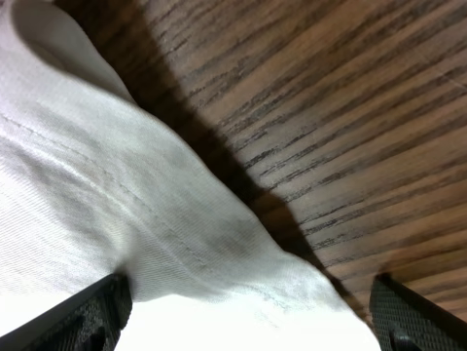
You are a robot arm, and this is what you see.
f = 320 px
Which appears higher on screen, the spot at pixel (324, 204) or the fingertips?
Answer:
In the picture, the spot at pixel (324, 204) appears higher than the fingertips.
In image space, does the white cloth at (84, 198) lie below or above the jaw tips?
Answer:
The white cloth at (84, 198) appears above the jaw tips in the image.
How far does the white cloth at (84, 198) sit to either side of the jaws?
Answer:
0.040 m to the left to line up with the white cloth at (84, 198).
